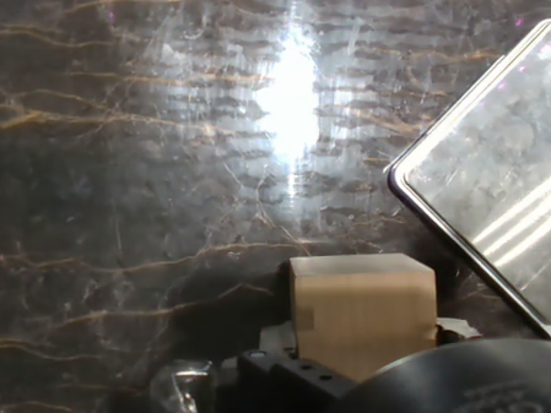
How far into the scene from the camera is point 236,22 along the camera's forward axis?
26.3 centimetres

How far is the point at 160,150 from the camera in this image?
263 mm

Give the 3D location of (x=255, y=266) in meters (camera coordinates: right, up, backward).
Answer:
(-0.009, -0.029, -0.265)

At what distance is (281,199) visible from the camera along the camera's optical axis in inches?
10.45

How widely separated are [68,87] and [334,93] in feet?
0.412

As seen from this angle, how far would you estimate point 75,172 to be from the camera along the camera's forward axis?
261 mm

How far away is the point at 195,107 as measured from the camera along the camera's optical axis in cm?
26.3

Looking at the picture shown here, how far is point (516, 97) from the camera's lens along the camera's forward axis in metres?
0.263

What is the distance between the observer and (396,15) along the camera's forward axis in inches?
10.48

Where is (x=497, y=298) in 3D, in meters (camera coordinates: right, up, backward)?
(0.107, -0.044, -0.271)

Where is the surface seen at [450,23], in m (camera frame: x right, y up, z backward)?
(0.083, 0.087, -0.267)

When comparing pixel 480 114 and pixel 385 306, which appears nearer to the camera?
pixel 385 306

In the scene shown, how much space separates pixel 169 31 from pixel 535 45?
170mm

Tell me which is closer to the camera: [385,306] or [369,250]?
[385,306]

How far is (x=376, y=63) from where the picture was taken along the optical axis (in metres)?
0.266

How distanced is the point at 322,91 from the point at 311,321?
122 mm

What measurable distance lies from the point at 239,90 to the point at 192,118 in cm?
2.6

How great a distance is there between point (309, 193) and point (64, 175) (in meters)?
0.116

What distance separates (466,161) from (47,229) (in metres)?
0.200

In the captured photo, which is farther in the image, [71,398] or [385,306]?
[71,398]

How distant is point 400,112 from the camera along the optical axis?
26.7 cm
